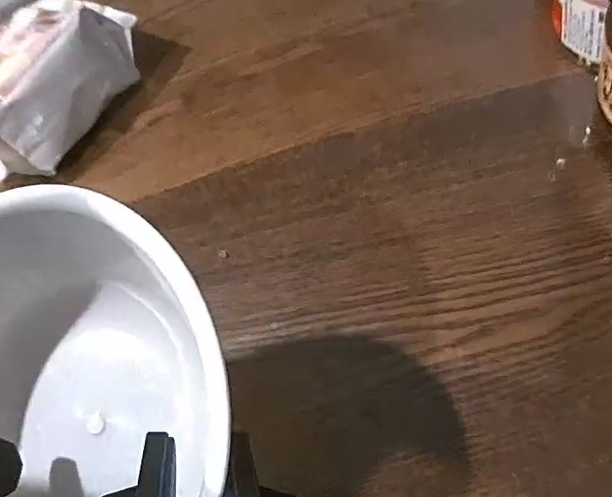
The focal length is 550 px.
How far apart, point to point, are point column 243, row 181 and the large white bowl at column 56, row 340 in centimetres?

About 11.9 cm

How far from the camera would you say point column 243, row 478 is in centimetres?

About 9.5 cm

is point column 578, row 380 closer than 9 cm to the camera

No

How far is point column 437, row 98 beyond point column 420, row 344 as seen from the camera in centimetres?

About 5.7 cm

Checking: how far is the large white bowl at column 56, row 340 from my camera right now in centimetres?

About 15.6 cm

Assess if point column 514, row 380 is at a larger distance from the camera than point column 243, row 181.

No

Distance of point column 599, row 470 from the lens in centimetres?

About 15.0 cm

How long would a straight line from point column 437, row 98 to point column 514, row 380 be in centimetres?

About 13.4 cm

